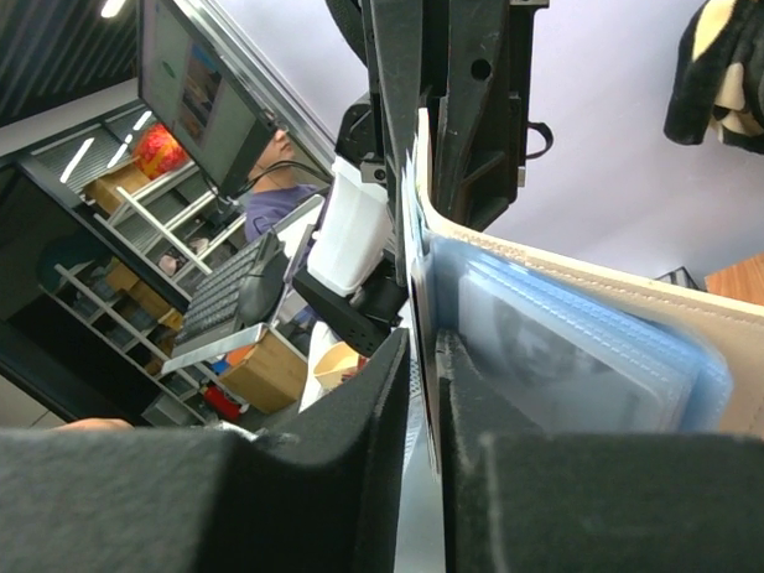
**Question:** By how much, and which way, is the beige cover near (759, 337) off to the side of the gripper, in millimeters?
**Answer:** Right: 74 mm

